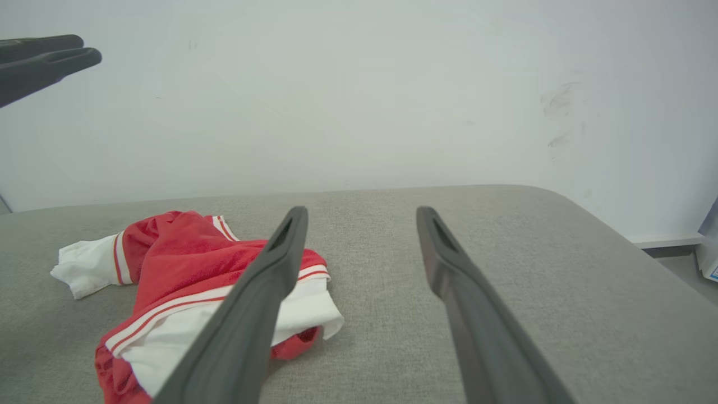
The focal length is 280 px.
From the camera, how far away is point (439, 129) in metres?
0.58

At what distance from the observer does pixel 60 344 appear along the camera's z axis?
8.58 inches

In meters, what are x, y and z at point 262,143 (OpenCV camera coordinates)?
(-0.209, -0.122, 0.595)

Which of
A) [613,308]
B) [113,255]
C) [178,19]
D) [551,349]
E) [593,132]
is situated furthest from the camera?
[593,132]

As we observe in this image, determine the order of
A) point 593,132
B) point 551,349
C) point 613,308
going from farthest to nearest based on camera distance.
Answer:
point 593,132, point 613,308, point 551,349

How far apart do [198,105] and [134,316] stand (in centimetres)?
49.7

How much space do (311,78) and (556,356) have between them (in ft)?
1.79

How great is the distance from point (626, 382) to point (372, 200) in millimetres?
324

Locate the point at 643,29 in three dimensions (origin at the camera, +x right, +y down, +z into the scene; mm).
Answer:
(545, -327, 491)

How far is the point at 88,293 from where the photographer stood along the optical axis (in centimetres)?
26.3

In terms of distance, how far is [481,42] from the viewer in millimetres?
508

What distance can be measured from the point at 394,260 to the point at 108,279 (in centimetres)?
29.6

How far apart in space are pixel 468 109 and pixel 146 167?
0.73 meters

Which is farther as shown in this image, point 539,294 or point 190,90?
point 190,90

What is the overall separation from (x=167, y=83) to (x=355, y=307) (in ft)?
1.93

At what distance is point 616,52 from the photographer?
0.51 m

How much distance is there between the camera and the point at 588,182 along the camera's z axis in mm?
634

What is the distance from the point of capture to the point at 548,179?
63.1cm

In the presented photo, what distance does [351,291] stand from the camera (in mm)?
258

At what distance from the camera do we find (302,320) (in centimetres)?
18.0

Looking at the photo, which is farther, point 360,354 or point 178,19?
point 178,19

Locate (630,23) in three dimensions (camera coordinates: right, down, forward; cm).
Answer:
(51.3, -33.4, 48.7)
